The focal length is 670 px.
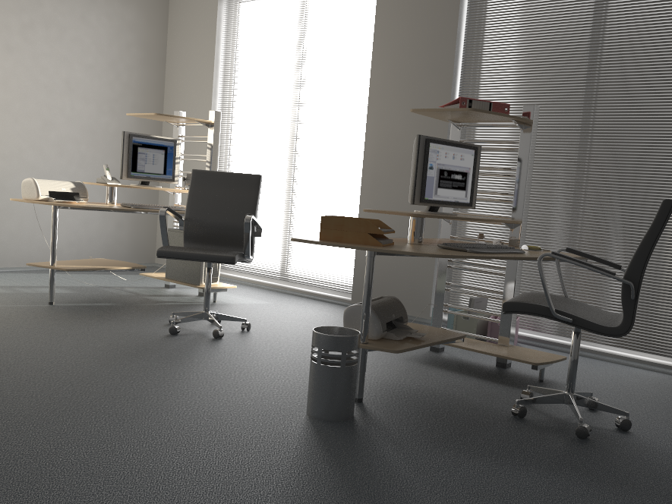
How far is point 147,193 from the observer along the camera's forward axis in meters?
7.42

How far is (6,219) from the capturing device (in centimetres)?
629

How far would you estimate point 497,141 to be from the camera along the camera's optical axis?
4.05 metres

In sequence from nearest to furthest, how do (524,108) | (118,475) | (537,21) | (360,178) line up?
(118,475) → (524,108) → (537,21) → (360,178)

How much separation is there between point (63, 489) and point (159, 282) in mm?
4413

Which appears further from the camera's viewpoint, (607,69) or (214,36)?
(214,36)

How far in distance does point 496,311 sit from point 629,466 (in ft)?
8.22

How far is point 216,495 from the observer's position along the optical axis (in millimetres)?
2072

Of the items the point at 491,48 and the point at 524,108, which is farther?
the point at 491,48

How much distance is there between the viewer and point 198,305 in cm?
532

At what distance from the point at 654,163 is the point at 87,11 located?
5359mm

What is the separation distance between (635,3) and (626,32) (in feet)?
0.60

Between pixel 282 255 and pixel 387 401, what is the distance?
11.2 ft

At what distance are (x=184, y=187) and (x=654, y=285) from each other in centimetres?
364

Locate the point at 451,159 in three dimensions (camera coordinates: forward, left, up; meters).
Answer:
(3.76, -0.65, 0.52)

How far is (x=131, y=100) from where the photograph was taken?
281 inches

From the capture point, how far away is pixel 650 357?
4.40m

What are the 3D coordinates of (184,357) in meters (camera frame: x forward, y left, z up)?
(3.70, 0.83, -0.58)

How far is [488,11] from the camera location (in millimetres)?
5054

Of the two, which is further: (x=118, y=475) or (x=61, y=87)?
(x=61, y=87)

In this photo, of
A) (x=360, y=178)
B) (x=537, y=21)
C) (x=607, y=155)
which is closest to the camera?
(x=607, y=155)

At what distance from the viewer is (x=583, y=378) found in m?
3.92

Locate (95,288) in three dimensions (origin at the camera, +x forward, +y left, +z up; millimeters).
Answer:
(5759, 2038, -307)
